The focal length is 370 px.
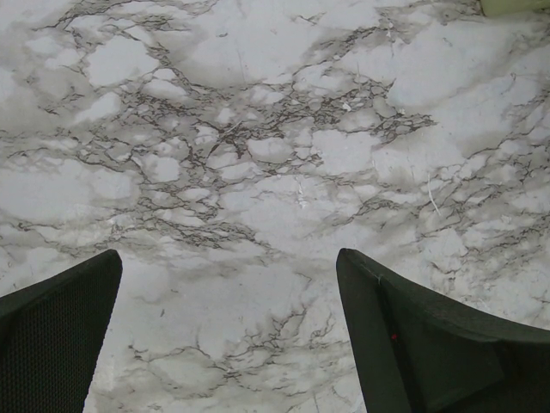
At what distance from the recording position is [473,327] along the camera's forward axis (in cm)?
7.5

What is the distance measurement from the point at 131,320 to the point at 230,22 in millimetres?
267

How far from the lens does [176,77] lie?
0.312 metres

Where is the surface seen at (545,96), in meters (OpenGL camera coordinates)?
(0.275, 0.112, -0.401)

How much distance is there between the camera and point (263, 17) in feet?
1.099

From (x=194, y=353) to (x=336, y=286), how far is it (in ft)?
0.437

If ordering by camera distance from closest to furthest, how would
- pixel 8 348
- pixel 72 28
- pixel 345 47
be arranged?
1. pixel 8 348
2. pixel 72 28
3. pixel 345 47

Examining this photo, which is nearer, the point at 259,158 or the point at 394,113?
the point at 259,158

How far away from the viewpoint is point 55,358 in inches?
3.61

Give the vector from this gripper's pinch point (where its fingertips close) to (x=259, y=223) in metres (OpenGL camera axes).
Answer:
(0.005, 0.006, -0.171)

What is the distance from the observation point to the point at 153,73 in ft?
1.009

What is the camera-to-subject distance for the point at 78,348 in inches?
4.14

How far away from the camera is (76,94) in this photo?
29.1 centimetres

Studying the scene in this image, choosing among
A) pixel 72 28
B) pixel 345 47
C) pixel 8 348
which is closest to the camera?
pixel 8 348

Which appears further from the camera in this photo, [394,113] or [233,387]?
[394,113]

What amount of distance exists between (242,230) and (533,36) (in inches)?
14.25

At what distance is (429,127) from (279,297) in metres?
0.214

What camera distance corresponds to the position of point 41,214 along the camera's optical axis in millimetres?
278

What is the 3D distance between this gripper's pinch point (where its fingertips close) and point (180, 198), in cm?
17.0

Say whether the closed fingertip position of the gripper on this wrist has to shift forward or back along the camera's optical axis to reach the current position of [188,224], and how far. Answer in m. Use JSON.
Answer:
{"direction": "forward", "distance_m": 0.157}

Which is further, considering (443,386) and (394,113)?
(394,113)

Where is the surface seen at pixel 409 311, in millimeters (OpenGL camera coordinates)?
(31, -24, -88)

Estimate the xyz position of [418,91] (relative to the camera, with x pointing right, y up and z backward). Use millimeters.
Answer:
(135, 109, -366)

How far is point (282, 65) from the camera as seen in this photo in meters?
0.336

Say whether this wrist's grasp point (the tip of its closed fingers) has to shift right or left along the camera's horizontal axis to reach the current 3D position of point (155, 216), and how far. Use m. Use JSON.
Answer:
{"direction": "left", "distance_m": 0.080}

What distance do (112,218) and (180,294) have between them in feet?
0.272

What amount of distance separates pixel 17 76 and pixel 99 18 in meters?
0.081
